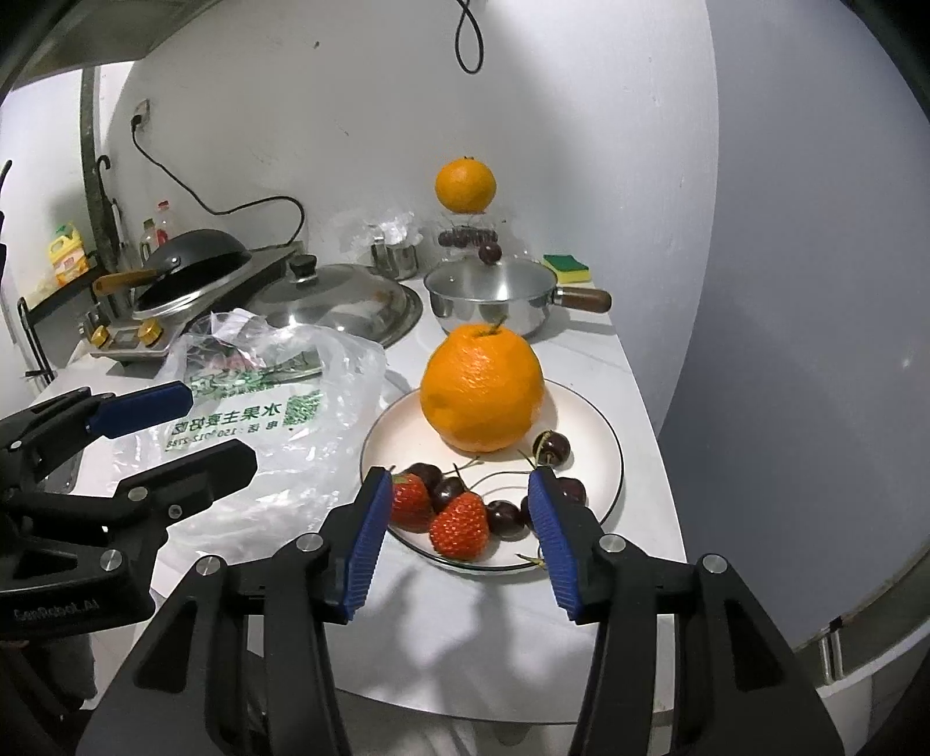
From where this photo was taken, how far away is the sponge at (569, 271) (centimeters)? It's 57.6cm away.
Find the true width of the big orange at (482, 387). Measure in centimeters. roughly 8.3cm
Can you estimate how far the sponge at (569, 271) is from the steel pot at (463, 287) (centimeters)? Somewhere around 23.2cm.
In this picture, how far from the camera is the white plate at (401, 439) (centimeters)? Roughly 28.4cm from the viewpoint.
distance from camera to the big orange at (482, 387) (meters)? 0.228m or so.
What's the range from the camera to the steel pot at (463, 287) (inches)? 17.8in, roughly.
